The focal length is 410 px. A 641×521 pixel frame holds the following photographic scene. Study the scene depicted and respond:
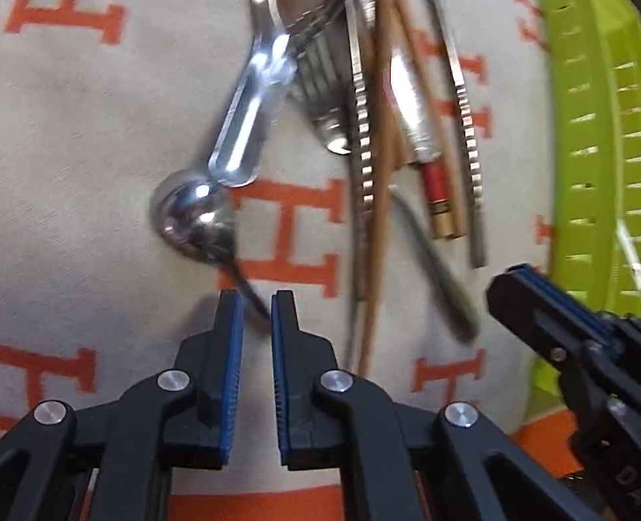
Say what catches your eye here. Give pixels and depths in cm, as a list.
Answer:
- bowl (193,215): 12.3 cm

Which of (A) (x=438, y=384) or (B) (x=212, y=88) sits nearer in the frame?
(B) (x=212, y=88)

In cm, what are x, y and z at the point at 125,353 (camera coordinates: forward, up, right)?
(12.2, -3.3, -6.3)

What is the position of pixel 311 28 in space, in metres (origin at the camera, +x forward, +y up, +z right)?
(0.132, 0.085, -0.001)

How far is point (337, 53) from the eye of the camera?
0.463ft

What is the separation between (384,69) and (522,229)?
4.57 inches

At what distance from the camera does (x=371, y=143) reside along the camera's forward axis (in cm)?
14.5

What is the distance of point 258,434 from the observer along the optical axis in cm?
14.4

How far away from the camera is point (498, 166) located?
0.188 meters

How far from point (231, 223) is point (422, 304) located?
8.9cm

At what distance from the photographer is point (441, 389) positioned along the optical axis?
7.13 inches

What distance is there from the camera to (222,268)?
0.437 ft

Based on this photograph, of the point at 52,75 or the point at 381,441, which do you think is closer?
the point at 381,441

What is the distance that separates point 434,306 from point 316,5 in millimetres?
133

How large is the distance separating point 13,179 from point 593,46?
29.7cm

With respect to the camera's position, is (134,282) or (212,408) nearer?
(212,408)

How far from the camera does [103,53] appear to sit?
10.8 cm

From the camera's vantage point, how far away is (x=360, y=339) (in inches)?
6.25
